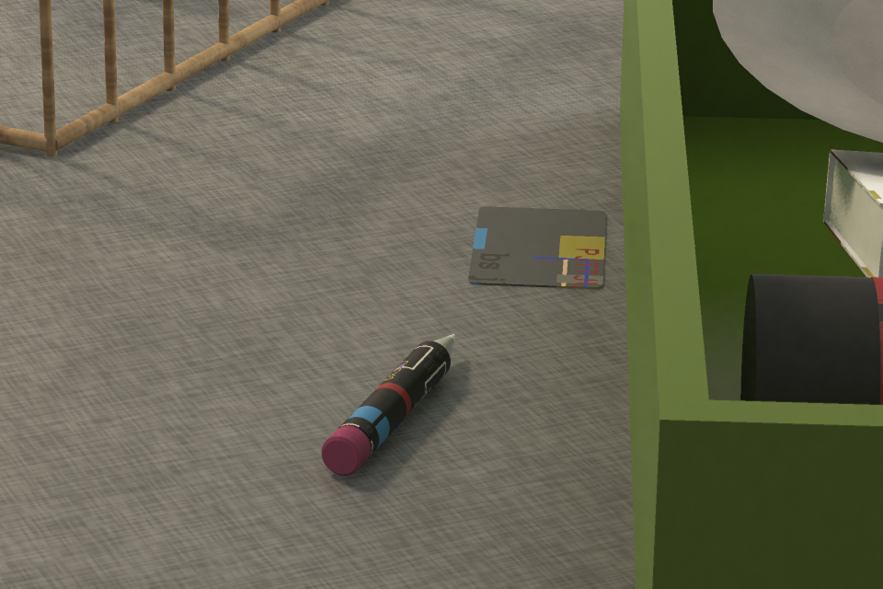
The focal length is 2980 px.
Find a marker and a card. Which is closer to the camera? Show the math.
Marker: at (387, 406), depth ≈ 105.4 cm
Card: at (538, 248), depth ≈ 122.9 cm
Depths: 105.4 < 122.9
Closer to the camera: marker
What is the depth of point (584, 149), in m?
1.343
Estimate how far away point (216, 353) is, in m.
1.127
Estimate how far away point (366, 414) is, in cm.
104.4
